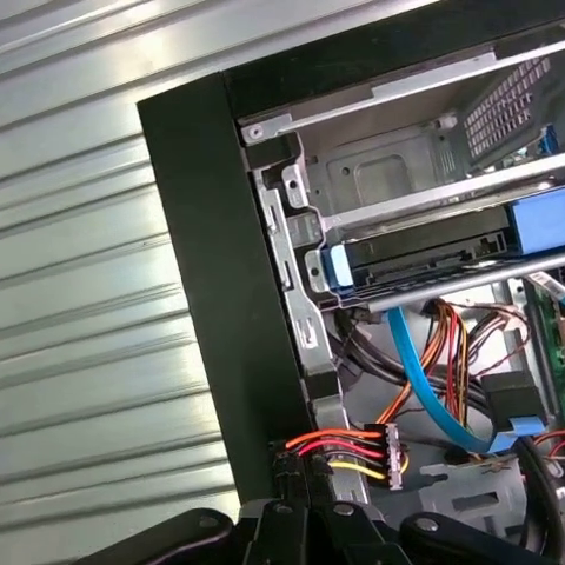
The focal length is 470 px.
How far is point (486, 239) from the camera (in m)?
0.185
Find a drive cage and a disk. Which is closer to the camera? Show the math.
Drive cage: at (387, 178), depth: about 33.3 cm
Disk: at (433, 251), depth: about 18.6 cm
Compare the depths: 18.6 < 33.3
Answer: disk
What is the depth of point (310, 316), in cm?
18.0
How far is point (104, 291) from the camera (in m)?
0.370
